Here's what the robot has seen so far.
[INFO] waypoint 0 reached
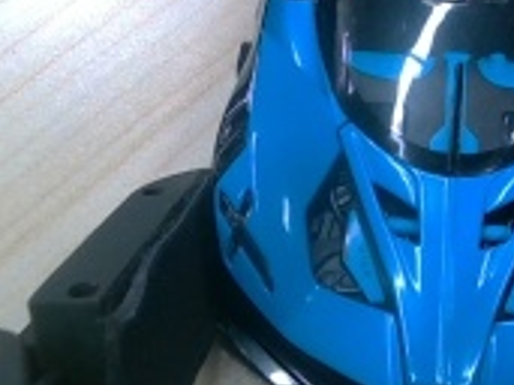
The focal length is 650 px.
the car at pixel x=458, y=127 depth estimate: 78mm.
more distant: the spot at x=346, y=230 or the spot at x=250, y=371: The spot at x=250, y=371.
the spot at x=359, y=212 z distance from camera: 78mm.
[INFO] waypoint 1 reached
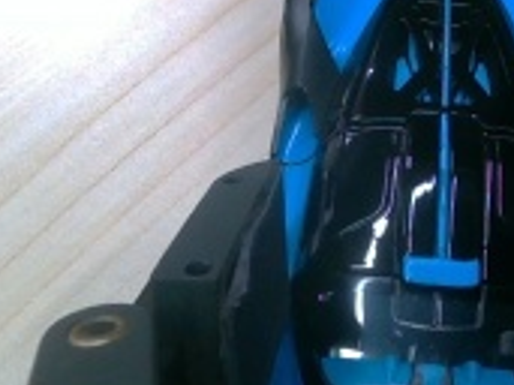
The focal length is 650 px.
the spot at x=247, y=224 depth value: 84mm.
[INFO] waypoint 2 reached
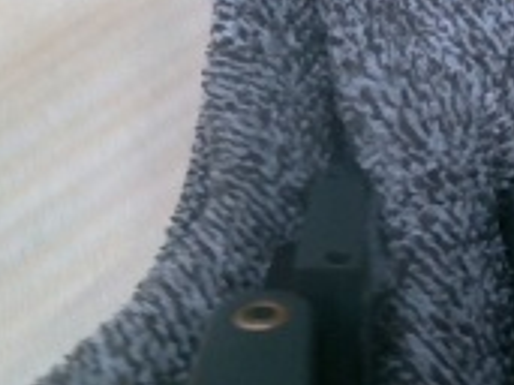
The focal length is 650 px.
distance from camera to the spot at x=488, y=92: 82mm.
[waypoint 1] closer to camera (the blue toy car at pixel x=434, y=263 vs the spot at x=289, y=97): The blue toy car at pixel x=434, y=263.
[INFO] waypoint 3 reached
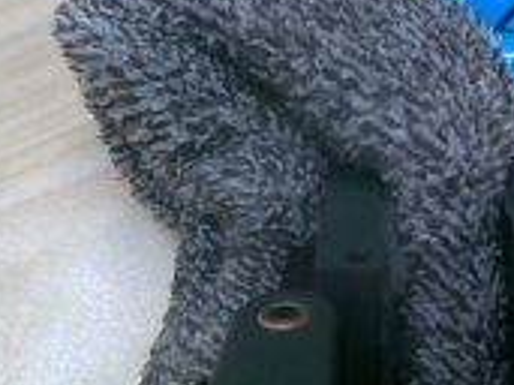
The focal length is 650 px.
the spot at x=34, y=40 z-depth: 138mm.
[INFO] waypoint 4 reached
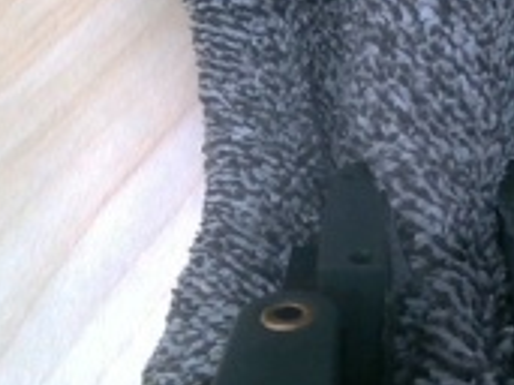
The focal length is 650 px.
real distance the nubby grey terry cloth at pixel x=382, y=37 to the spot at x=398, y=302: 33mm.
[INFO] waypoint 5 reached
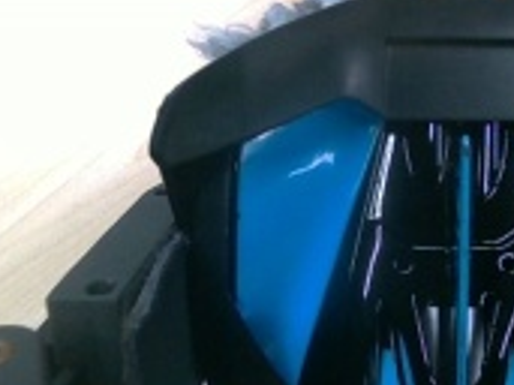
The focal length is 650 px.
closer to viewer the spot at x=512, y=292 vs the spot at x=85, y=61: The spot at x=512, y=292.
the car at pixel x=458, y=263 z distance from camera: 68mm.
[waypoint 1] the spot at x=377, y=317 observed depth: 84mm.
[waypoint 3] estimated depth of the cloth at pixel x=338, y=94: 79mm.
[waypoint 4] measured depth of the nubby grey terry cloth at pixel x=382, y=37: 80mm.
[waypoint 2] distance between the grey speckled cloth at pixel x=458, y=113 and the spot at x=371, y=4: 19mm.
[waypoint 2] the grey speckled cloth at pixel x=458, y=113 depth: 81mm.
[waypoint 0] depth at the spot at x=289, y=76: 91mm.
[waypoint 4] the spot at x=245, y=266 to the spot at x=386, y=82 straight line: 33mm.
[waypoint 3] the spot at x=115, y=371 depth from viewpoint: 120mm.
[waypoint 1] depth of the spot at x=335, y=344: 86mm.
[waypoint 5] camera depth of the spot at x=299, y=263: 73mm.
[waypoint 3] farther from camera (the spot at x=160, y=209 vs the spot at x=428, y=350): The spot at x=160, y=209.
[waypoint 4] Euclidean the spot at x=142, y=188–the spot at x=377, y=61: 65mm.
